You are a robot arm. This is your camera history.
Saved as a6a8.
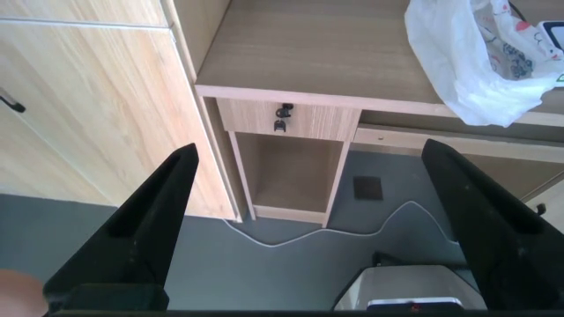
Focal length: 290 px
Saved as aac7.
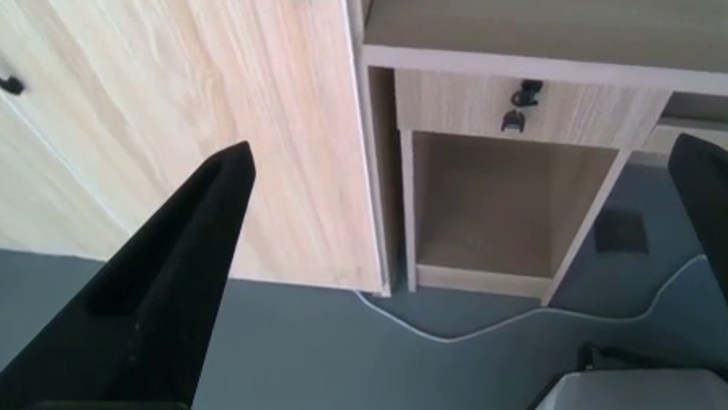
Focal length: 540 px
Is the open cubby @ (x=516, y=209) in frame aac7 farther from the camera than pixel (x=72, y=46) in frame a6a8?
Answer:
yes
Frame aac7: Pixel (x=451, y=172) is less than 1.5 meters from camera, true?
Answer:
yes
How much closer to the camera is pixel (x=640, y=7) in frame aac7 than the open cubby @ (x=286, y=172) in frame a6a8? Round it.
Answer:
0.53 meters
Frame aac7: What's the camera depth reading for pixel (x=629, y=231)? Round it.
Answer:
1.03 meters
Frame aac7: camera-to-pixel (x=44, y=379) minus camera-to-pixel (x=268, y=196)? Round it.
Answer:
-0.65 meters
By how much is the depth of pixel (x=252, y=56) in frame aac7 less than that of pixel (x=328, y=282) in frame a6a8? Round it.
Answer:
0.41 meters
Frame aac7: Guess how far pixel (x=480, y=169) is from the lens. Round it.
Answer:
1.02 meters
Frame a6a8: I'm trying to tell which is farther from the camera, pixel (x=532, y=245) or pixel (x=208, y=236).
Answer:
pixel (x=208, y=236)
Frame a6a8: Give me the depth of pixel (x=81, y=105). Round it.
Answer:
0.55 meters
